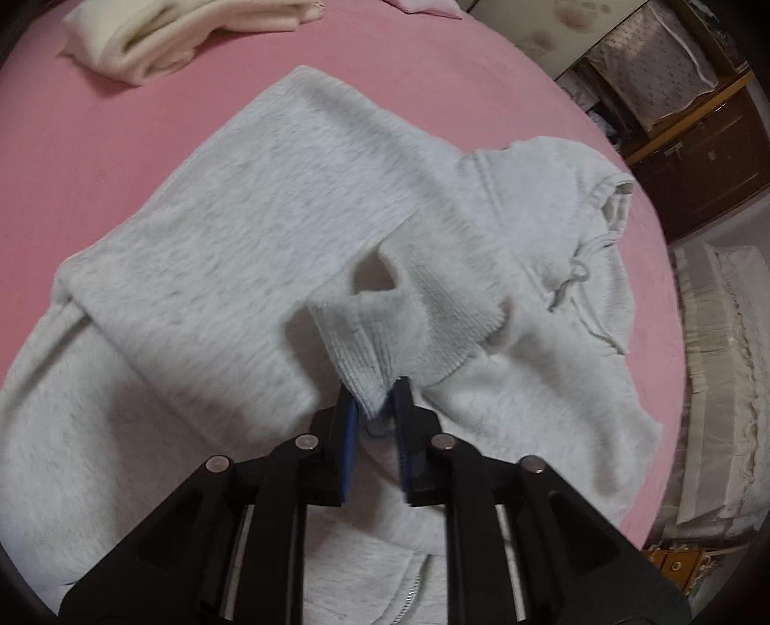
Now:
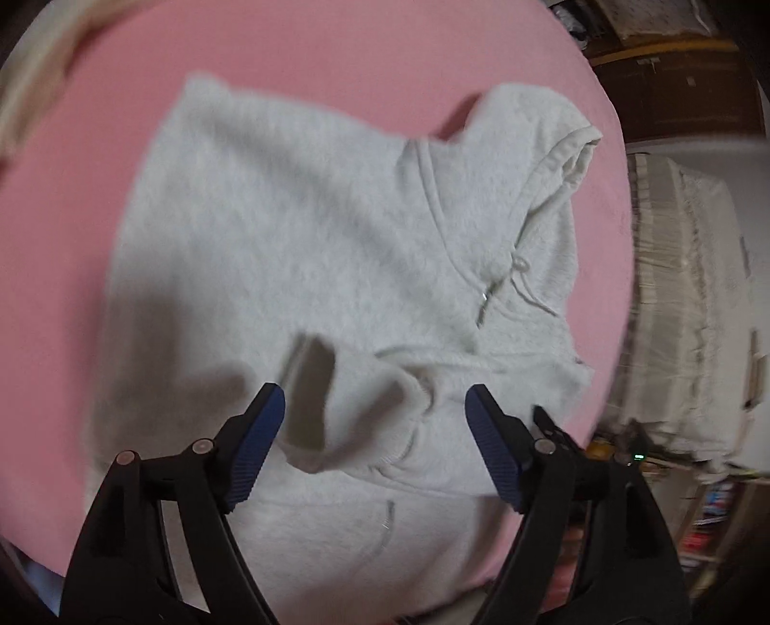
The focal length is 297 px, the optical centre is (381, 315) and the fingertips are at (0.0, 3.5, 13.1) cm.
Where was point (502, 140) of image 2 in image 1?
[547, 173]
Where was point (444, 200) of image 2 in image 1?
[500, 194]
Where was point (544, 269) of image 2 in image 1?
[602, 305]
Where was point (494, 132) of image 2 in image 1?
[539, 158]
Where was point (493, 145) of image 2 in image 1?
[539, 170]
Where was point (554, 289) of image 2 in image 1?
[614, 322]
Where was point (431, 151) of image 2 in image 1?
[485, 152]
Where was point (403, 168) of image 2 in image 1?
[462, 164]
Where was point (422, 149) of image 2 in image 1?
[477, 152]
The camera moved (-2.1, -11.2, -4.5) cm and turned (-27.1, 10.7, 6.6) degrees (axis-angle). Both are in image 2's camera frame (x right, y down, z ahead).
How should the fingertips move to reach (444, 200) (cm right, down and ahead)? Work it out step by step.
Match in image 1: (500, 194)
Lens distortion: large, but it has little effect on this depth
With the camera's turn undone = (500, 194) rotated by (27.1, -10.7, -6.6) degrees = (444, -29)
Parallax in y = -29 - 200 = -229 px
Pixels from centre = -29 - 315 = -344 px
Depth = (focal length · move down - pixels from centre · move ahead) / parallax = (297 · (-11.2) - (-344) · (-4.5)) / (-229) = (-3326.4 - 1548) / (-229) = -4874.4 / (-229) = 21.3 cm
Right of the camera ≈ 4.8 cm
Down from the camera ≈ -8.9 cm
Offset = (right, down, depth) - fingertips = (4.8, -8.9, 21.3) - (0.0, 3.5, 13.1) = (4.8, -12.4, 8.2) cm
Between the fingers? no
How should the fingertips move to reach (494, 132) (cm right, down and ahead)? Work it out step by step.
Match in image 1: (539, 158)
Lens distortion: large, but it has little effect on this depth
With the camera's turn undone = (539, 158) rotated by (27.1, -10.7, -6.6) degrees = (498, -99)
Parallax in y = -99 - 132 = -231 px
Pixels from centre = -99 - 315 = -414 px
Depth = (focal length · move down - pixels from centre · move ahead) / parallax = (297 · (-11.2) - (-414) · (-4.5)) / (-231) = (-3326.4 - 1863) / (-231) = -5189.4 / (-231) = 22.5 cm
Right of the camera ≈ 10.7 cm
Down from the camera ≈ -17.2 cm
Offset = (right, down, depth) - fingertips = (10.7, -17.2, 22.5) - (0.0, 3.5, 13.1) = (10.7, -20.7, 9.4) cm
Between the fingers? no
